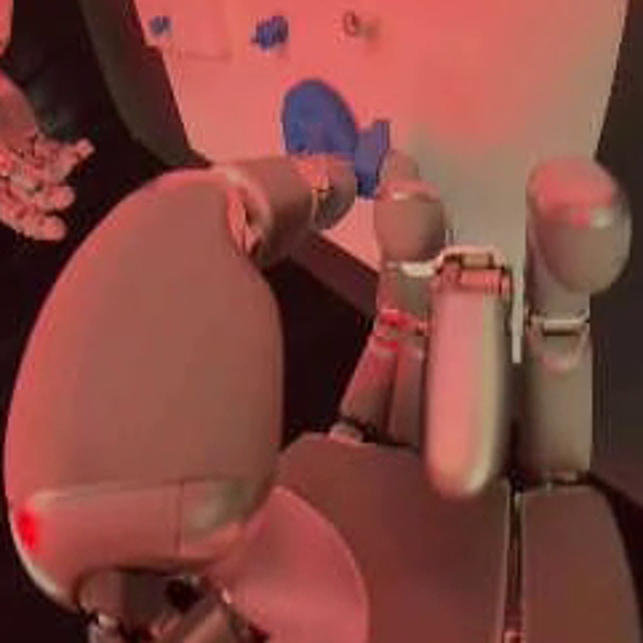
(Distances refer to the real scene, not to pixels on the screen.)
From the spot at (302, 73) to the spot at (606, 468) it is 0.29 metres.
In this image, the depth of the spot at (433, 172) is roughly 0.17 metres.
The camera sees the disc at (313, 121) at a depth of 0.19 metres.
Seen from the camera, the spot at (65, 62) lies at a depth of 0.51 metres.
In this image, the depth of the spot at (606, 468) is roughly 0.20 metres.
